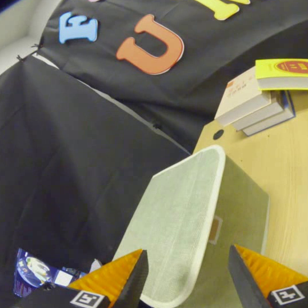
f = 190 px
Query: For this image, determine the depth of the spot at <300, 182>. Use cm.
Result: approx. 26.3 cm
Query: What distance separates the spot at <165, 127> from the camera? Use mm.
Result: approx. 1120 mm
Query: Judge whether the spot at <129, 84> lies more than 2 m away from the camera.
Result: no
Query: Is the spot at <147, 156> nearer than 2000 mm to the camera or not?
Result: yes
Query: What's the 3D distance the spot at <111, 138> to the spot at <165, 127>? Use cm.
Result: approx. 32.5 cm
